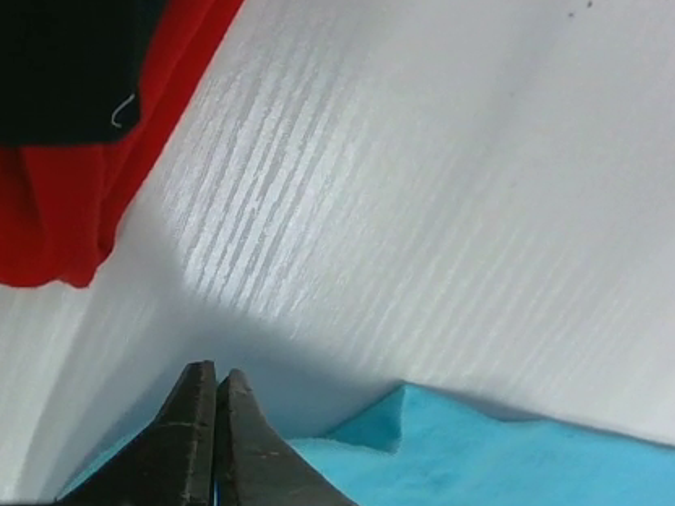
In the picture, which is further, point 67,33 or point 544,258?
point 544,258

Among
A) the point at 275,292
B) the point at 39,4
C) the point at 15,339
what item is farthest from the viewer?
the point at 275,292

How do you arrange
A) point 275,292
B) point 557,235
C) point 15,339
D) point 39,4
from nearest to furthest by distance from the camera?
point 39,4 → point 15,339 → point 275,292 → point 557,235

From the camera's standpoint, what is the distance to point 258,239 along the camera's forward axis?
0.545 ft

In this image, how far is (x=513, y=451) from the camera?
23.3 centimetres

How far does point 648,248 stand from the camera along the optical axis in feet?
0.713

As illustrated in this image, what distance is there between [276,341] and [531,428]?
0.097 metres

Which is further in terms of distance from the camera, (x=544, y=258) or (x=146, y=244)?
(x=544, y=258)

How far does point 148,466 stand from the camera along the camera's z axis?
8.7 cm

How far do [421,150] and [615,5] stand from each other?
54 mm

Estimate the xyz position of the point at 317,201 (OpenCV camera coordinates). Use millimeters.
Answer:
(-6, -12, 168)

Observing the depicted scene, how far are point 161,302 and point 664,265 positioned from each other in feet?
0.488

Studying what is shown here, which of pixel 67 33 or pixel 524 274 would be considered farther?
pixel 524 274

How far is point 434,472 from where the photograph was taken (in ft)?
0.732

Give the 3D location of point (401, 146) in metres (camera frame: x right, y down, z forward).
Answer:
(0.014, -0.024, 0.170)

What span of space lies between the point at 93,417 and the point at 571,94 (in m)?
0.142

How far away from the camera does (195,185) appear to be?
0.505ft

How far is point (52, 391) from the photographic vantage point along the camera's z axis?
162mm

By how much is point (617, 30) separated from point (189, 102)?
0.104 meters

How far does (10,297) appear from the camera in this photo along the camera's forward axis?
0.483ft

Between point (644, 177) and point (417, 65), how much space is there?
0.258 feet

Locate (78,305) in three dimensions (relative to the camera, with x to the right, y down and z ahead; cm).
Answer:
(-6.0, 1.2, 15.5)

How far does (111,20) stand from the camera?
0.088 meters
